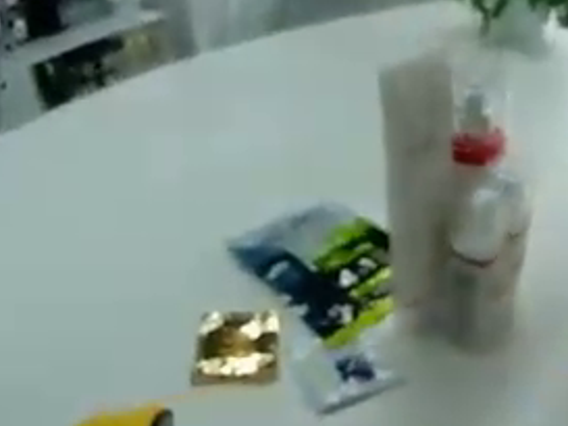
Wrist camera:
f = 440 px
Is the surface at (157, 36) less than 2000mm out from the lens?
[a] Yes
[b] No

[b]

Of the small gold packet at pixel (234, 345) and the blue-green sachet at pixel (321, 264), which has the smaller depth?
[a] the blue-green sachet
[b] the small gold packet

[b]

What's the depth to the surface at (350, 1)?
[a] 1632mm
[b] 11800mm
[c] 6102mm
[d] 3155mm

[d]

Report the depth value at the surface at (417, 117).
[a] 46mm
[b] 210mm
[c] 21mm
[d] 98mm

[b]

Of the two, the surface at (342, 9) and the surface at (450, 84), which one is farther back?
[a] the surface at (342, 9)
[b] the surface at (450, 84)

[a]

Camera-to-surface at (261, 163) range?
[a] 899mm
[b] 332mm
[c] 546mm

[c]

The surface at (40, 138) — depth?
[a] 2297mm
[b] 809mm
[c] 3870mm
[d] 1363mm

[b]

